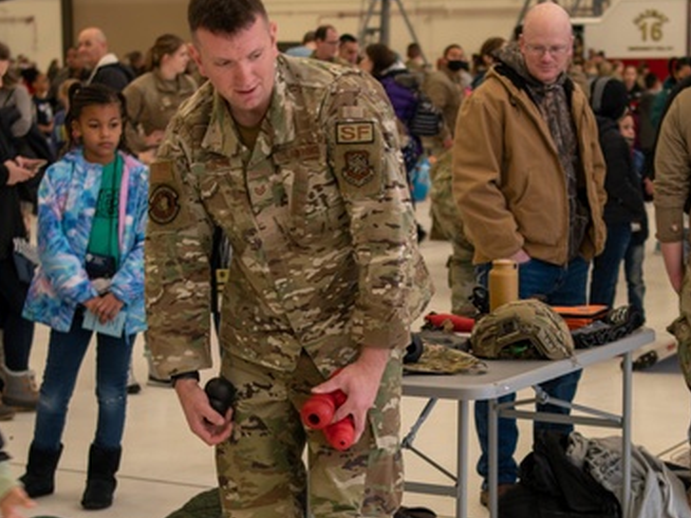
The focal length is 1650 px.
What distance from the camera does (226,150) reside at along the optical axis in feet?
13.6

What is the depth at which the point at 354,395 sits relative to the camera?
397cm

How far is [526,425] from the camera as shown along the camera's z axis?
8.41m

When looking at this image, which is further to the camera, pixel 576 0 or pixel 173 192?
pixel 576 0

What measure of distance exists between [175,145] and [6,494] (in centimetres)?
111

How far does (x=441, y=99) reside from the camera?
14.7m

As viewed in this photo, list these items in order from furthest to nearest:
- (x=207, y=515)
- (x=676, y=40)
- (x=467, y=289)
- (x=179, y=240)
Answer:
1. (x=676, y=40)
2. (x=467, y=289)
3. (x=207, y=515)
4. (x=179, y=240)

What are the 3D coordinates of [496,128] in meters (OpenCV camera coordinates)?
(0.55, -0.48, 6.11)

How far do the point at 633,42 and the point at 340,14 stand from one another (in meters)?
8.10

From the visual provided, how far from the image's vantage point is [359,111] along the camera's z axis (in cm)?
409

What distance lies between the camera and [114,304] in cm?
651

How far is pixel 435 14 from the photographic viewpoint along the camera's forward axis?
3036 cm

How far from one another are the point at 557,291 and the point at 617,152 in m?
2.58

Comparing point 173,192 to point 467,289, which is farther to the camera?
point 467,289

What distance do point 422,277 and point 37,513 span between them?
9.72 ft

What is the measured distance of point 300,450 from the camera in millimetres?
4354

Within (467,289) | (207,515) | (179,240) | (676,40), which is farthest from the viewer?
(676,40)

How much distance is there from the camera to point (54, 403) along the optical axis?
6761 millimetres

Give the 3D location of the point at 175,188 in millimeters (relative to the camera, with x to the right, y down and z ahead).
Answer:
(-428, -175, 4221)

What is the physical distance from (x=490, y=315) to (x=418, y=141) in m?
9.57

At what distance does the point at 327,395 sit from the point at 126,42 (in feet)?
102

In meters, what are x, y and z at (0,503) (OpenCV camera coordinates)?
(-0.73, 0.52, 3.51)

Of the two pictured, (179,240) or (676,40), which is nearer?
(179,240)
